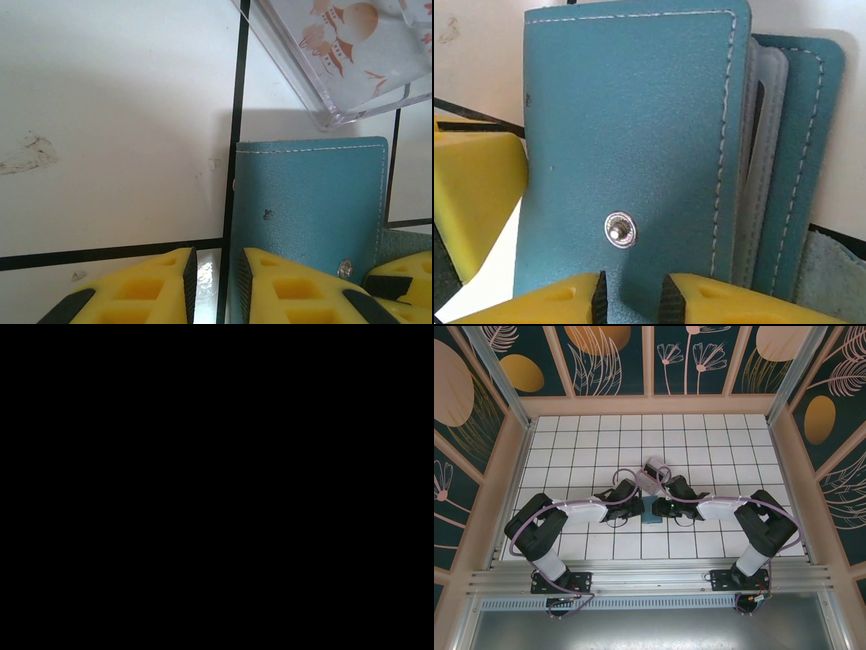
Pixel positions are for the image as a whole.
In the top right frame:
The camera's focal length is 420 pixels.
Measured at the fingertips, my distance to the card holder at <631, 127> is four centimetres.
